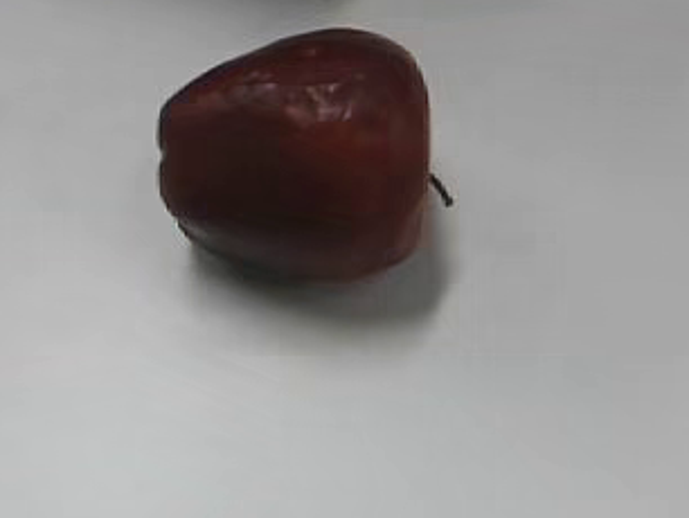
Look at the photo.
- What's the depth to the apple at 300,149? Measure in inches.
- 10.9 inches.
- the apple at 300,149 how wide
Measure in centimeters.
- 7.3 centimeters.
